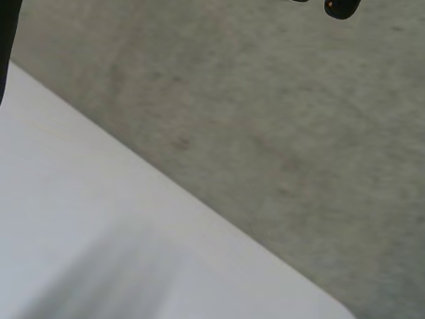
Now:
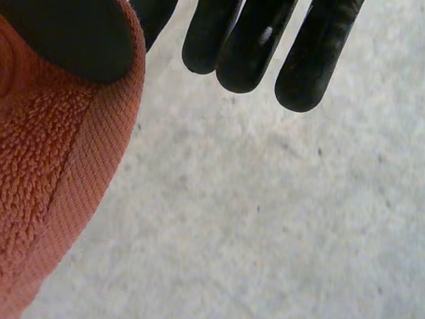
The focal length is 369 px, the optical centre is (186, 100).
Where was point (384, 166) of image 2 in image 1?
out of view
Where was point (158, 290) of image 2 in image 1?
[264, 99]
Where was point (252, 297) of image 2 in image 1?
[360, 97]
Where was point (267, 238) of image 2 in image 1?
[376, 39]
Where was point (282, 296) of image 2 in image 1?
[394, 94]
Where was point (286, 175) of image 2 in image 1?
out of view
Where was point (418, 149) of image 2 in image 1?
out of view
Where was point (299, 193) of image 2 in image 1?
out of view
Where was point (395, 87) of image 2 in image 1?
out of view
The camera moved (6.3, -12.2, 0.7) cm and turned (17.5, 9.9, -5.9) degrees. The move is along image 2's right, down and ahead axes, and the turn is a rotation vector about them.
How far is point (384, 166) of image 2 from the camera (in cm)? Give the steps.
In image 1: out of view, so can't triangulate
Estimated depth ≈ 65.3 cm
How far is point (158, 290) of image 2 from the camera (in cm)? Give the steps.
In image 1: (264, 99)
Lens distortion: small
Without the rotation = (264, 99) rotated by (-17.5, -9.9, 5.9) degrees = (195, 219)
Shift in y = 219 - 290 = -71 px
Pixels from centre = 219 - 100 = 119 px
Depth = (focal length × move down - pixels from centre × move ahead) / shift = (369 × (-12.2) - 119 × 0.7) / (-71) = (-4501.8 - 83.3) / (-71) = -4585.1 / (-71) = 64.6 cm
